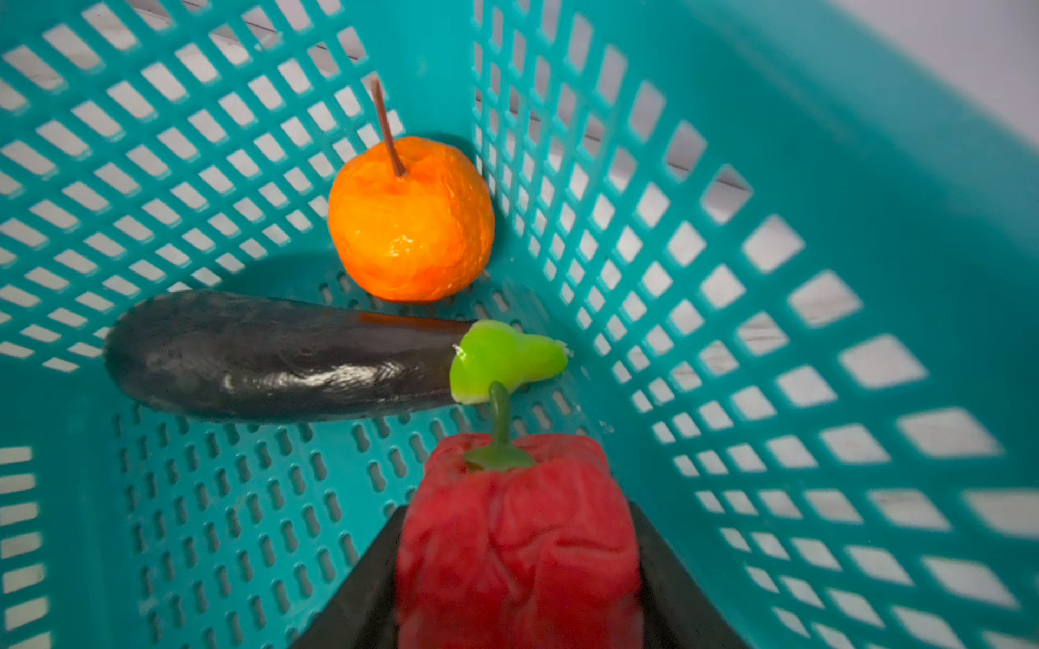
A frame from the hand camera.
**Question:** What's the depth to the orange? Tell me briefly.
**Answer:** In this image, the depth of the orange is roughly 11.8 centimeters.

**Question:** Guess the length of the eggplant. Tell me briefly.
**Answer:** At its longest, the eggplant measures roughly 13.7 centimeters.

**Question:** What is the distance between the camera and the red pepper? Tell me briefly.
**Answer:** The distance from the camera to the red pepper is 7.0 centimeters.

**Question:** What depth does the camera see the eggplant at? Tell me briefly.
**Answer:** The eggplant lies at roughly 11.6 centimeters from the camera.

